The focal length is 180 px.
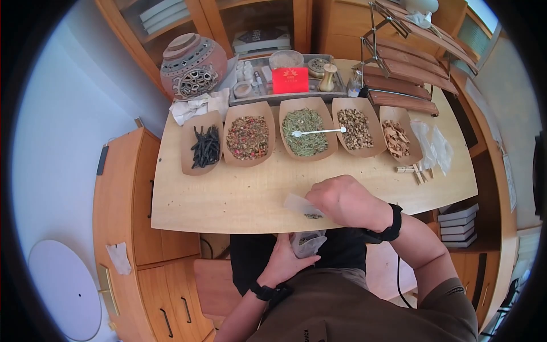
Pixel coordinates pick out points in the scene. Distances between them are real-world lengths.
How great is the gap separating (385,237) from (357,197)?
0.09 m

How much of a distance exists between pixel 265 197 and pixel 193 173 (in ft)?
0.60

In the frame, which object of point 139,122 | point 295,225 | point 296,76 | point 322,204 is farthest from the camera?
point 139,122

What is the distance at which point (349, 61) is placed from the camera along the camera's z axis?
0.48 m

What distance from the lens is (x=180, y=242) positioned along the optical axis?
0.78m

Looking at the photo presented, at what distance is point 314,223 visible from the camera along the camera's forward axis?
1.180 ft

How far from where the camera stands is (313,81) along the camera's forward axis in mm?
456

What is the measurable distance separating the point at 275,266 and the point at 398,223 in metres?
0.26

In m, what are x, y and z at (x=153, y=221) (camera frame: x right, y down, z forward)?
(-0.343, 0.123, 0.378)

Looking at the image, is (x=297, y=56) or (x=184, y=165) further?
(x=297, y=56)

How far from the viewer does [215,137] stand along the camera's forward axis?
0.41m

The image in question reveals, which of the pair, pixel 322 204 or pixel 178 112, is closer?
pixel 322 204

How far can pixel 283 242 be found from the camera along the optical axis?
377 millimetres

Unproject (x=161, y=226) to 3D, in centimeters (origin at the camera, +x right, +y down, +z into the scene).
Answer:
(-31.1, 13.4, 37.3)

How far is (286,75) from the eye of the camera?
0.40 meters

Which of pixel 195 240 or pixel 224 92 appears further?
pixel 195 240

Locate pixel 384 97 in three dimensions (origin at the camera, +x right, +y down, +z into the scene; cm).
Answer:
(29.6, -22.1, 39.6)

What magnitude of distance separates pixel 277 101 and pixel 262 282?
427 mm

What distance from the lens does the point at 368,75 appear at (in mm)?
429

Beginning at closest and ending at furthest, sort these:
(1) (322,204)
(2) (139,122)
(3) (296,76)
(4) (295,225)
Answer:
(1) (322,204)
(4) (295,225)
(3) (296,76)
(2) (139,122)

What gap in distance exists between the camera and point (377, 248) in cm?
57.4

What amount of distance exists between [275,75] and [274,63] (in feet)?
0.21

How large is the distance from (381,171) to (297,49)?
61.4 cm
